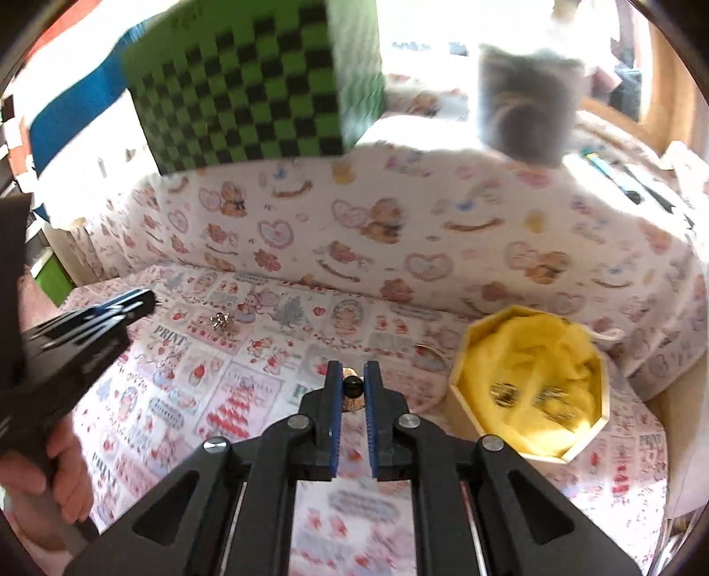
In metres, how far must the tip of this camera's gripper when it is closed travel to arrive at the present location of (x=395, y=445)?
0.060

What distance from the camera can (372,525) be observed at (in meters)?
0.124

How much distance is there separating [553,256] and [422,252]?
100 mm

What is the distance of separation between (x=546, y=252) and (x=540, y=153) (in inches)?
2.77

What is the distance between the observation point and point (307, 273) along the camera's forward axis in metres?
0.256

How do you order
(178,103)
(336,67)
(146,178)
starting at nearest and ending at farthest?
(336,67) → (178,103) → (146,178)

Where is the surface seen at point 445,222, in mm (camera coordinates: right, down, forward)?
(62, -52, 171)

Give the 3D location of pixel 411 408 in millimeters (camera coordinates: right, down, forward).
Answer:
(42, 78, 180)

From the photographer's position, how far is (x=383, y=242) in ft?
0.654

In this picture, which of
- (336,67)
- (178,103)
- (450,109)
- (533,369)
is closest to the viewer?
(336,67)

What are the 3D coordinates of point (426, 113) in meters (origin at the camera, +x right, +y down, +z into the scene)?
(0.067, -0.170, 0.201)

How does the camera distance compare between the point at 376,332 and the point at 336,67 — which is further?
the point at 376,332

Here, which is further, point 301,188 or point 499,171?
point 301,188

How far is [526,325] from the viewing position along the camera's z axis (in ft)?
0.583

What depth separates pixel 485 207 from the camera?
0.152 metres

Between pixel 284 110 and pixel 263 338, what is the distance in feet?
0.591

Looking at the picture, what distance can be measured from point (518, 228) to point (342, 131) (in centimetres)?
12.6

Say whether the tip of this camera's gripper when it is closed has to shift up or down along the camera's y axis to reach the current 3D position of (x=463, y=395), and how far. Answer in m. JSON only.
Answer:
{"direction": "down", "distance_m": 0.026}

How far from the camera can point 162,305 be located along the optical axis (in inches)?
10.19

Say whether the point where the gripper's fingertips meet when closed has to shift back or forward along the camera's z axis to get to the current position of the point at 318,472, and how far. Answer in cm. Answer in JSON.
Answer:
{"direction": "back", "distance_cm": 6.7}

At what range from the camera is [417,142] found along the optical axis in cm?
14.3

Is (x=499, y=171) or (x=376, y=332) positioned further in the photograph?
(x=376, y=332)

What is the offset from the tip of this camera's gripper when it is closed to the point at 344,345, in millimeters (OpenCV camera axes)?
(-8, 2, 90)

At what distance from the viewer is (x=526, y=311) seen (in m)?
0.181

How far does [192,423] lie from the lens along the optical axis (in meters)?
0.173

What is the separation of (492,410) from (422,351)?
8.1cm

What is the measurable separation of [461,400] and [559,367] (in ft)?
0.301
